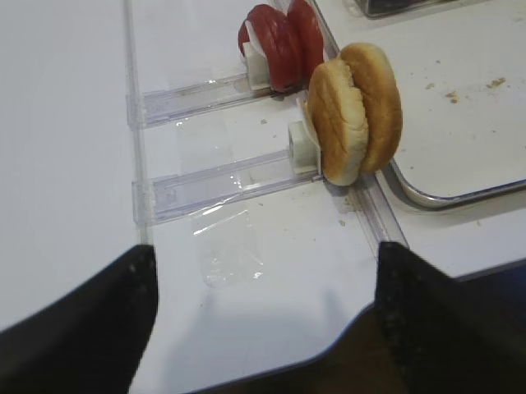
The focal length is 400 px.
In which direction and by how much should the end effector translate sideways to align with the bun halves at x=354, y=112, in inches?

Approximately 2.2 inches right.

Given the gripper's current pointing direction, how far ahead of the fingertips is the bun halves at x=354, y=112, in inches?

Still 5.7 inches.

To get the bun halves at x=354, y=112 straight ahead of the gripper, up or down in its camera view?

Needs to go up.

